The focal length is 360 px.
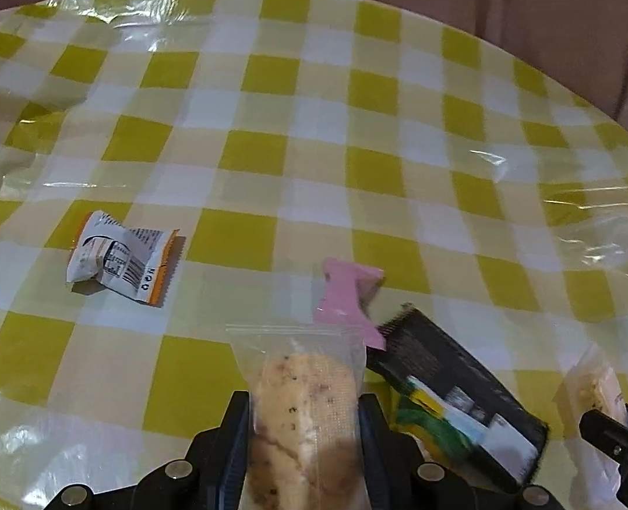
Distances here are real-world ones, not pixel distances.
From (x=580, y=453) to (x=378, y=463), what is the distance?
0.213 meters

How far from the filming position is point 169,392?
0.159 metres

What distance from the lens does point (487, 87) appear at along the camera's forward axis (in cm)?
39.2

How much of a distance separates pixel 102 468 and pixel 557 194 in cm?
46.0

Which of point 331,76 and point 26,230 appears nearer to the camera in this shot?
point 26,230

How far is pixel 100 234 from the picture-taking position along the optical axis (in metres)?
0.190

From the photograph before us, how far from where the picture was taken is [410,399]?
0.166 metres

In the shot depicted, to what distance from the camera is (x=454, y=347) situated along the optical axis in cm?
19.6

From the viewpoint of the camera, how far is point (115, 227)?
0.641ft

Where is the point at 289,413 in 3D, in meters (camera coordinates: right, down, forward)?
(-0.007, 0.048, 0.102)

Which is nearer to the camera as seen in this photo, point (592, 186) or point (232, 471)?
point (232, 471)

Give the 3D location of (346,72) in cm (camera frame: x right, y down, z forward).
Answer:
(3.7, -20.7, 36.9)

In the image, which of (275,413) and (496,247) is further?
(496,247)

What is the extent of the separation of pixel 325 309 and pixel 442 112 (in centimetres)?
30.9

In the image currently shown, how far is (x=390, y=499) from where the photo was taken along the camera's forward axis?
63mm

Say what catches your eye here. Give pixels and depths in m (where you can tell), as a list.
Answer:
- dark pouch (459, 390): 0.175 m
- bow-shaped packet (346, 298): 0.196 m
- table (285, 101): 0.350 m
- clear-wrapped cookie (302, 461)

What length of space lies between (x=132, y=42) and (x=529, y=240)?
49.3cm

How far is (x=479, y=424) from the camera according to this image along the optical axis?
16.2 cm
